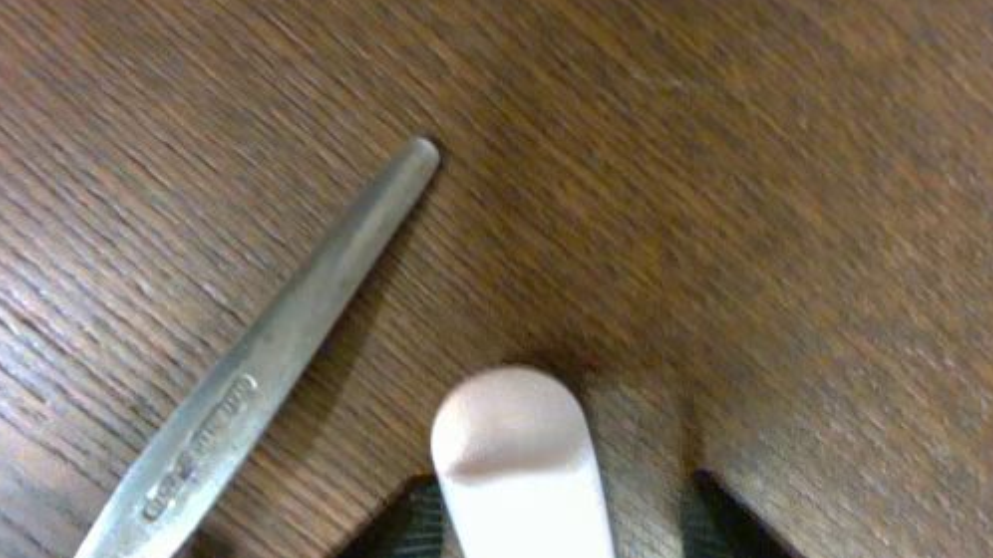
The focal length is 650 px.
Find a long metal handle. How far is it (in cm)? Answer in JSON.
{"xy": [174, 483], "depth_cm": 8.6}
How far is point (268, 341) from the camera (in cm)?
8.8
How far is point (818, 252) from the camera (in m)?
0.092
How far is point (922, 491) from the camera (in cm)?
9.8
